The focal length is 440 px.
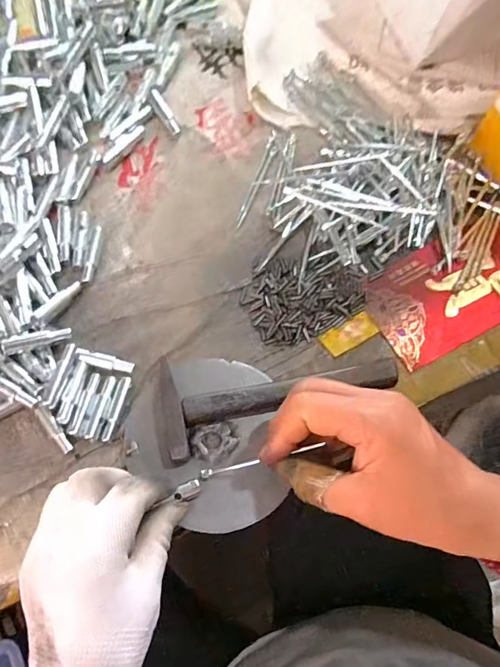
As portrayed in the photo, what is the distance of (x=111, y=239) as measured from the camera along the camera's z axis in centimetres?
39.4

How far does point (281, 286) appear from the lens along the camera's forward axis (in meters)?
0.38

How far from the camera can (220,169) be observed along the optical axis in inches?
17.19

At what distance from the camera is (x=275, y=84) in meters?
0.48

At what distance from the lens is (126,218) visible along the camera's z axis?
406 mm

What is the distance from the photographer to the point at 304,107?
0.47m

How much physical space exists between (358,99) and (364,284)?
0.630 feet

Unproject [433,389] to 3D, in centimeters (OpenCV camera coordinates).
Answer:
(13.9, 4.9, 34.6)

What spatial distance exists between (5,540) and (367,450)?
0.827 feet

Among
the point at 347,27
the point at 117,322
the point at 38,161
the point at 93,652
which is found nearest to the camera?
the point at 93,652

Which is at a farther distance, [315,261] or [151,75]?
[151,75]

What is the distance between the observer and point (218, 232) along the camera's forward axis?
40.7cm

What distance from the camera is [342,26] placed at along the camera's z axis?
20.47 inches

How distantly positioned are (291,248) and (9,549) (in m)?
0.32

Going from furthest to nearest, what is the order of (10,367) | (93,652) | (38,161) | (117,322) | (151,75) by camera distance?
(151,75) > (38,161) > (117,322) > (10,367) > (93,652)

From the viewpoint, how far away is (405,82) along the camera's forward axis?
48.9cm

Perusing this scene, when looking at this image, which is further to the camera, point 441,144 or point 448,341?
point 441,144

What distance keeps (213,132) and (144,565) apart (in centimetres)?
38.7

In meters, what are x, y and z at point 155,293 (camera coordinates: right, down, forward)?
(-0.082, -0.028, 0.375)

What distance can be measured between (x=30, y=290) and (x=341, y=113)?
12.78 inches

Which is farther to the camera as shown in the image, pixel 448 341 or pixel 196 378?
pixel 448 341

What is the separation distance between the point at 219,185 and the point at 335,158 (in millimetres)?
105

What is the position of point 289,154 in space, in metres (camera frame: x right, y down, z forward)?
(0.032, -0.152, 0.444)
